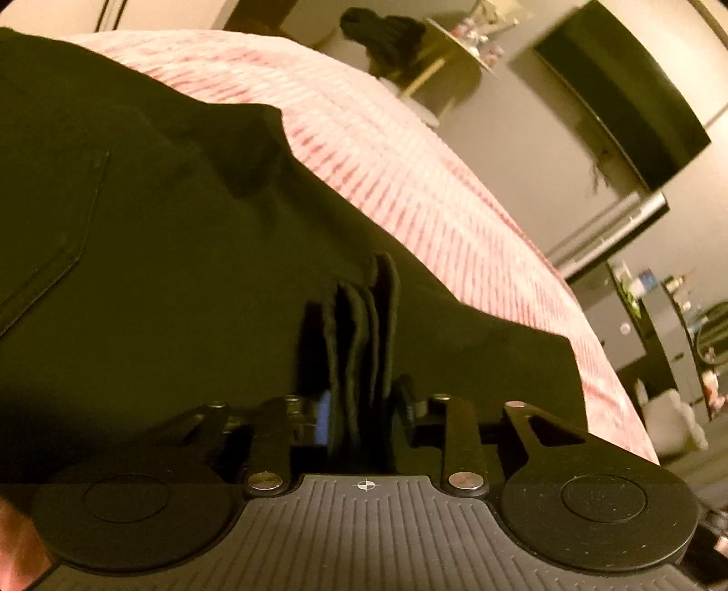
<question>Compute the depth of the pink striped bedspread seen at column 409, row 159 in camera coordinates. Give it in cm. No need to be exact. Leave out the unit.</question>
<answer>39</answer>
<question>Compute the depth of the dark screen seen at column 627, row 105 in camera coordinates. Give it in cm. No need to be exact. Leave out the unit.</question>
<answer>110</answer>
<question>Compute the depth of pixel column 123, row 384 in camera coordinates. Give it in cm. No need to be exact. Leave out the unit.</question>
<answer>11</answer>
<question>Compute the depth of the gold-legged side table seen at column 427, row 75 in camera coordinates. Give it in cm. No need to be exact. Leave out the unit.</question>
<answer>127</answer>
